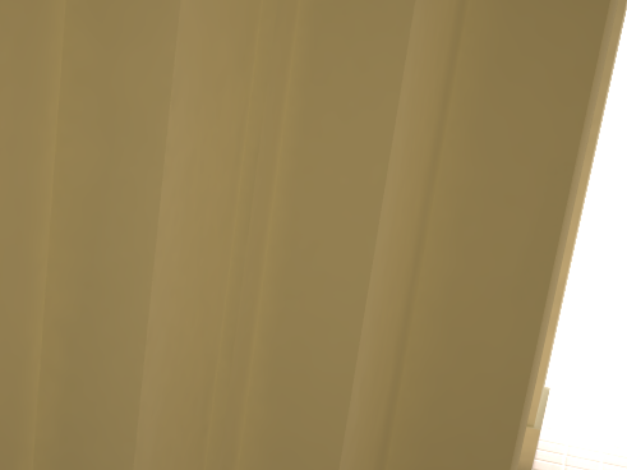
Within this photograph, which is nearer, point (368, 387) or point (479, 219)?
point (368, 387)

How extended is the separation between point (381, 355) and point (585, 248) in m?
22.9

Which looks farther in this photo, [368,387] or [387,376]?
[387,376]

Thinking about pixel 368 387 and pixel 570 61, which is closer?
pixel 368 387

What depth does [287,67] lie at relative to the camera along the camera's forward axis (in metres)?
3.09

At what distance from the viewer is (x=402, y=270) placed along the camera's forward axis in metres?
3.67

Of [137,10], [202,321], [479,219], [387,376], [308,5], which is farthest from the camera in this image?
[479,219]

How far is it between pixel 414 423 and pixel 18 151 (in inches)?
88.3

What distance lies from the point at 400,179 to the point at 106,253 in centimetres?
110

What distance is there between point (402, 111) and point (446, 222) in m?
0.98

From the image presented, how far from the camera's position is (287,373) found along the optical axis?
3.21 m

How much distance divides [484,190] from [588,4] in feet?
2.18

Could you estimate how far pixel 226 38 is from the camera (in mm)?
2701

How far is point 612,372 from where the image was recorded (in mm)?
12985

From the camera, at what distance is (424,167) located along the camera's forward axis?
372 cm

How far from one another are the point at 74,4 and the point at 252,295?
983 mm

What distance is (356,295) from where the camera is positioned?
314cm

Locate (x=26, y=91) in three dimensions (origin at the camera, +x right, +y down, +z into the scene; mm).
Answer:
(-584, -287, 2333)

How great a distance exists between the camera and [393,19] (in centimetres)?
305

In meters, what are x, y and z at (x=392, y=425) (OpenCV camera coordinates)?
(0.30, 0.71, 4.14)

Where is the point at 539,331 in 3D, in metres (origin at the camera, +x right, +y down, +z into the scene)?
(0.80, 0.34, 4.01)

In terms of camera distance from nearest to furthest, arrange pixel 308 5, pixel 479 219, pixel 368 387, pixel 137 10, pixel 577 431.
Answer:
pixel 137 10, pixel 308 5, pixel 368 387, pixel 479 219, pixel 577 431

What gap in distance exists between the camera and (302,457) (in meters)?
3.22
